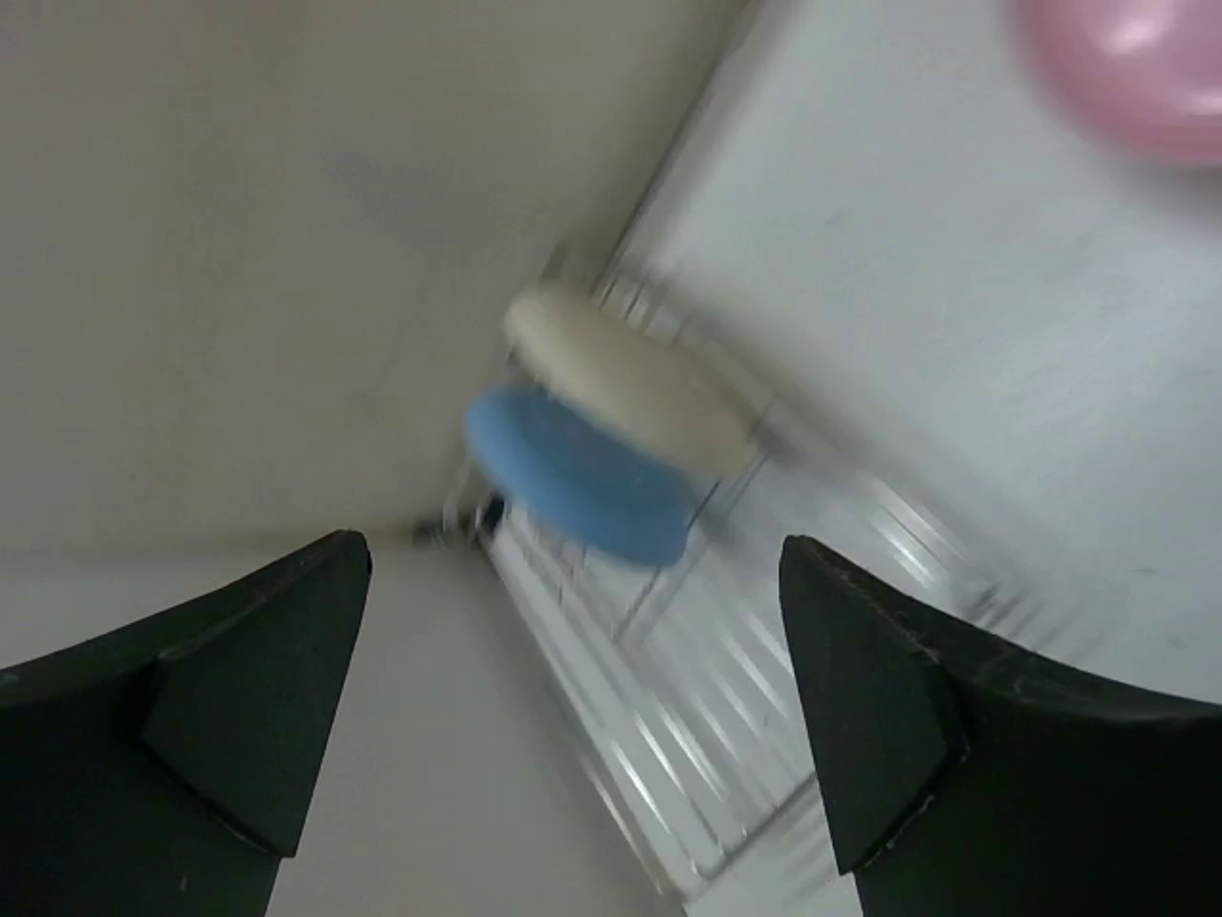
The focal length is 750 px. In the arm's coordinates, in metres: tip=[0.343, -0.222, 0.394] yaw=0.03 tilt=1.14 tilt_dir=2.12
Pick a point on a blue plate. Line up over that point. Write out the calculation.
Blue plate: at (583, 476)
Spot straight below the gripper: (1104, 506)
Gap right in the image ≈ -0.285 m
Gap up in the image ≈ 0.018 m
Image right, in the arm's axes = (cos(yaw), sin(yaw)) = (cos(0.03), sin(0.03)) = (1.000, 0.030)
Image up, in the arm's axes = (-sin(yaw), cos(yaw)) = (-0.030, 1.000)
Move = gap right · image right + gap up · image up = -0.285 · (1.000, 0.030) + 0.018 · (-0.030, 1.000) = (-0.286, 0.009) m
Goal = tip + move = (0.343, -0.222) + (-0.286, 0.009) = (0.057, -0.213) m
Length of the move = √((-0.286)² + 0.009²) = 0.286 m
Already lined up (within 0.02 m)? 0.286 ≥ 0.02, so no
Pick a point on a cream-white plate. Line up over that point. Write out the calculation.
Cream-white plate: at (631, 373)
Spot straight below the gripper: (1104, 506)
Gap right in the image ≈ -0.243 m
Gap up in the image ≈ 0.086 m
Image right, in the arm's axes = (cos(yaw), sin(yaw)) = (cos(0.03), sin(0.03)) = (1.000, 0.030)
Image up, in the arm's axes = (-sin(yaw), cos(yaw)) = (-0.030, 1.000)
Move = gap right · image right + gap up · image up = -0.243 · (1.000, 0.030) + 0.086 · (-0.030, 1.000) = (-0.246, 0.079) m
Goal = tip + move = (0.343, -0.222) + (-0.246, 0.079) = (0.097, -0.143) m
Length of the move = √((-0.246)² + 0.079²) = 0.258 m
Already lined up (within 0.02 m)? 0.258 ≥ 0.02, so no
